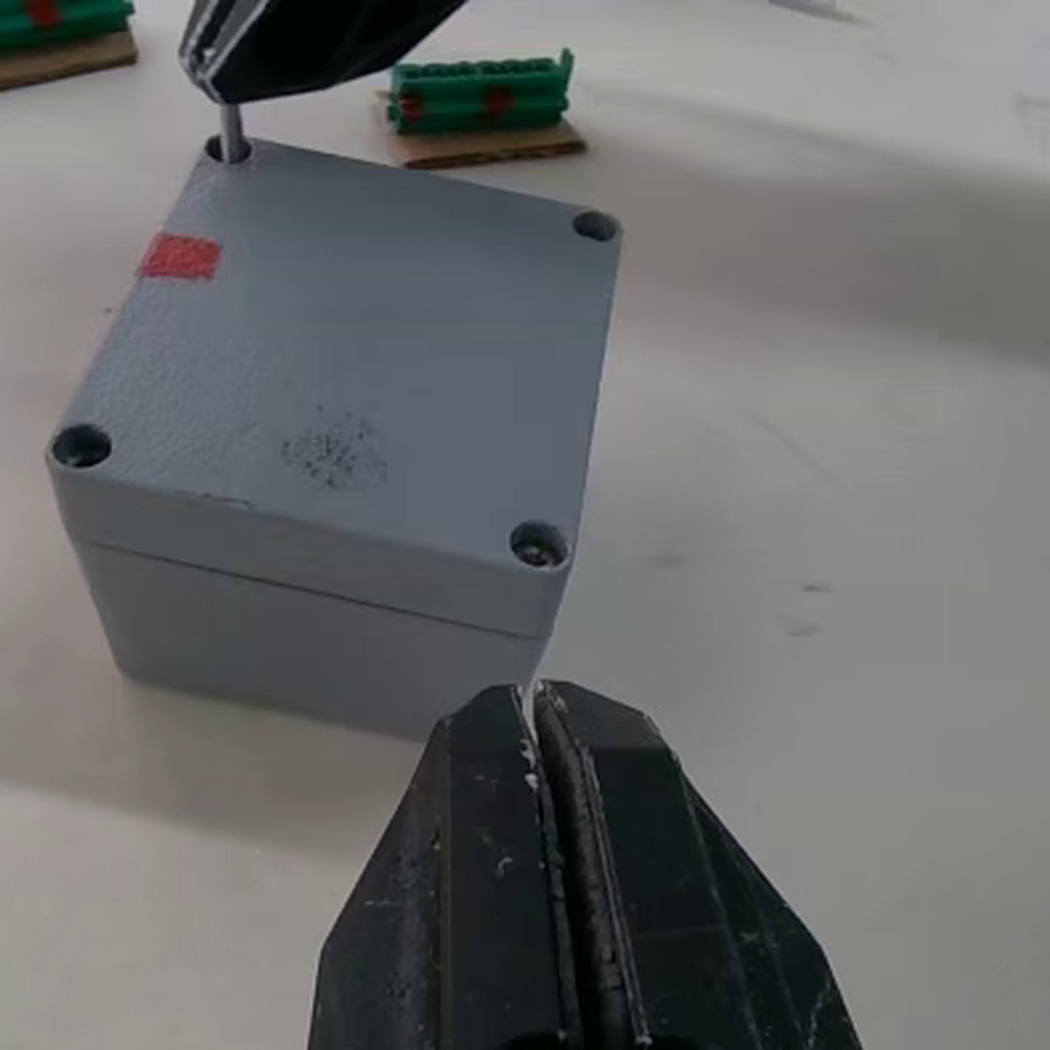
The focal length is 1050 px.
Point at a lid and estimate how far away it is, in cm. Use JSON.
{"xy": [348, 343], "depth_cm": 15.3}
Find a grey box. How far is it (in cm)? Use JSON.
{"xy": [300, 624], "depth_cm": 15.5}
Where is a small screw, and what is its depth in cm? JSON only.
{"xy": [229, 123], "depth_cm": 16.8}
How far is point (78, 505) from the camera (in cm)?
14.0
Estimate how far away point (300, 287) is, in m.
0.159
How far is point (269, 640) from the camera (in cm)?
16.1
